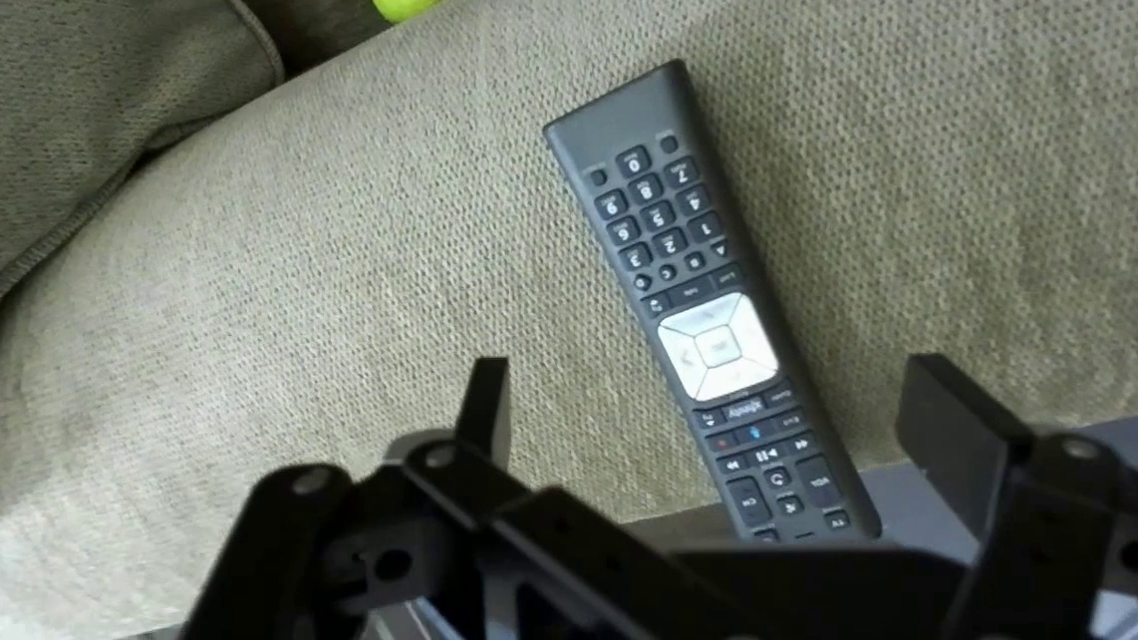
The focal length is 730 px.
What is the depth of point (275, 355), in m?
0.319
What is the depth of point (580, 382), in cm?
28.2
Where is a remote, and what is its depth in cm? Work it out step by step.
Pixel: (631, 145)
Opposite edges: (654, 350), (775, 298)
Span in pixels = √((775 - 654)² + (350 - 298)²) = 132 px
Actual span ≈ 4.4 cm
Distance from the camera = focal length × actual span / span in pixels = 730 × 4.4 / 132 = 24.3 cm
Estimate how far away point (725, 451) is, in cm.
25.8
